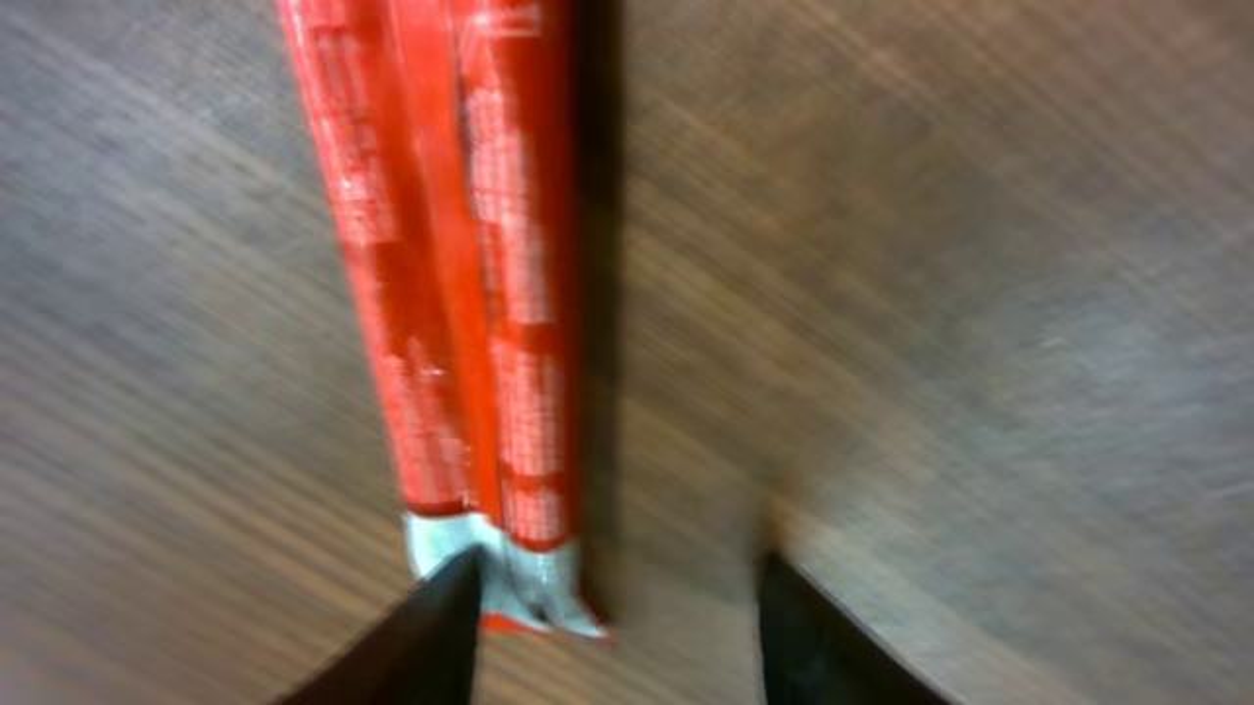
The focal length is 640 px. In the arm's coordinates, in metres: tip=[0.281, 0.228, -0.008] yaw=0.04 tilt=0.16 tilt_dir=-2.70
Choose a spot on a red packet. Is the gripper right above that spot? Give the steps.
Red packet: pixel (428, 75)
Where the gripper would land: (623, 562)
Gap right in the picture ≈ -0.020 m
Gap up in the picture ≈ 0.070 m
Picture right, in the arm's axes = (cos(yaw), sin(yaw)) = (cos(0.04), sin(0.04)) = (0.999, 0.040)
Picture up, in the arm's axes = (-sin(yaw), cos(yaw)) = (-0.040, 0.999)
Move = gap right × picture right + gap up × picture up = -0.020 × (0.999, 0.040) + 0.070 × (-0.040, 0.999) = (-0.023, 0.069) m
New position = tip + move = (0.281, 0.228) + (-0.023, 0.069) = (0.258, 0.297) m
Distance to move = √((-0.023)² + 0.069²) = 0.073 m
Lined up (within 0.02 m)? 0.073 ≥ 0.02, so no
